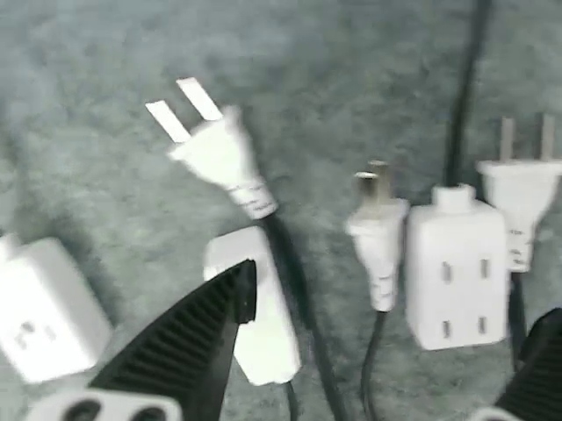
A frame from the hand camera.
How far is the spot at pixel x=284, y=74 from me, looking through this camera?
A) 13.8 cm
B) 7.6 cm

A

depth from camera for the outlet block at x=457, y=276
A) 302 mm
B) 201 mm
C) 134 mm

C

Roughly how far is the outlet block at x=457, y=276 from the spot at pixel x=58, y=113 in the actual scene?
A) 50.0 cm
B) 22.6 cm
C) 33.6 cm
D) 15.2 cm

D

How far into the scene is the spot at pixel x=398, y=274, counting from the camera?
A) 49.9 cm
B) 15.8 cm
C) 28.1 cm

B

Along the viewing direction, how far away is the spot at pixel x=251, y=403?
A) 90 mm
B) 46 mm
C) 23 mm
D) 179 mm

D

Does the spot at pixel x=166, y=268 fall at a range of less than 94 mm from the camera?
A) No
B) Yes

A

